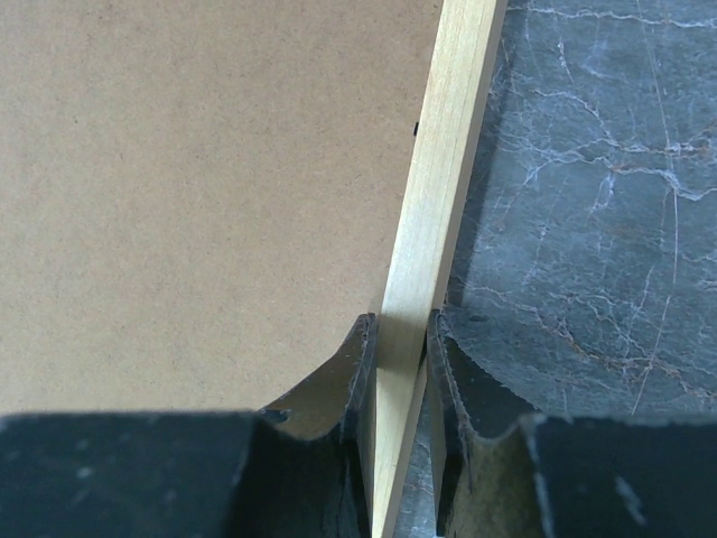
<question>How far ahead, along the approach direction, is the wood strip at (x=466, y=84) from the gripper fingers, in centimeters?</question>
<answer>4.7 centimeters</answer>
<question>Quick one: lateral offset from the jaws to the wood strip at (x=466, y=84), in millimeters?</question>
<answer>right by 18 millimeters</answer>
